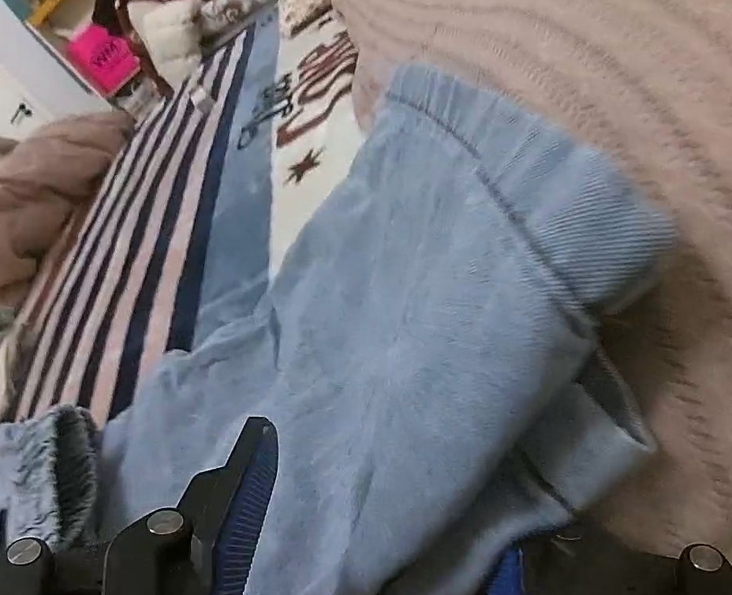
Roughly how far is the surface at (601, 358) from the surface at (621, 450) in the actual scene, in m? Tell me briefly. From the surface at (601, 358) to the surface at (621, 450) it is 0.016 meters.
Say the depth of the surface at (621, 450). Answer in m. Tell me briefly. In camera coordinates, the surface at (621, 450) has a depth of 0.071 meters.
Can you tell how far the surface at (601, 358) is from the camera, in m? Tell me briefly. The z-distance from the camera to the surface at (601, 358) is 0.076 meters.
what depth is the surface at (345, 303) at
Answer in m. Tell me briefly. In this image, the depth of the surface at (345, 303) is roughly 0.180 meters.
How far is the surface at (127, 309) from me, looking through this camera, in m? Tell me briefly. The camera is separated from the surface at (127, 309) by 0.408 meters.
